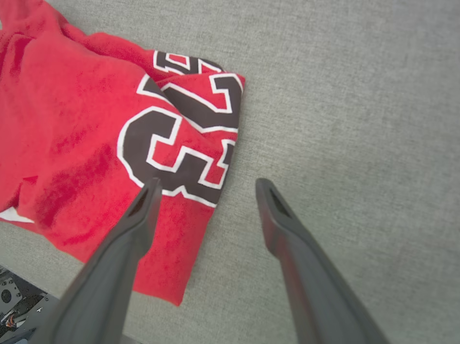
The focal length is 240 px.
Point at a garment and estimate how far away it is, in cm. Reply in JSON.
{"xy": [83, 114], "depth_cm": 13.9}
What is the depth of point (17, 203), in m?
0.156
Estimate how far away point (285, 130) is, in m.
0.154
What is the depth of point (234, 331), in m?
0.165
